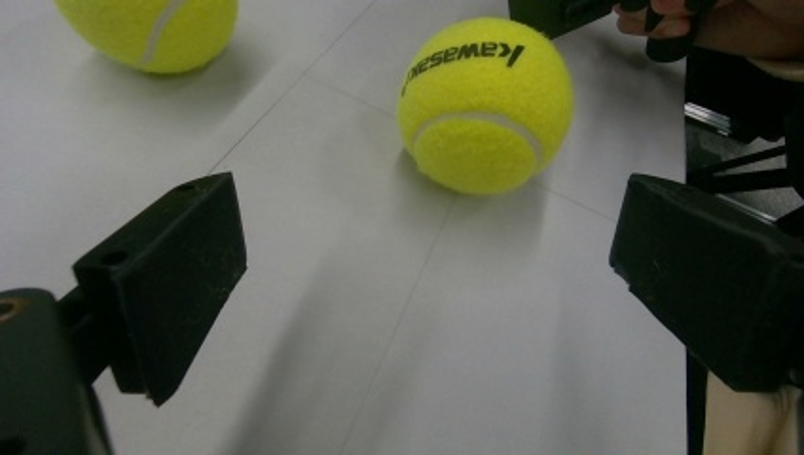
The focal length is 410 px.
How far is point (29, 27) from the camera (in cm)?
18.1
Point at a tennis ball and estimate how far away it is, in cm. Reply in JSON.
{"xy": [484, 107], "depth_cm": 13.3}
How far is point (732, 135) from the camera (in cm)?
152.4
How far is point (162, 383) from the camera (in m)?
0.06
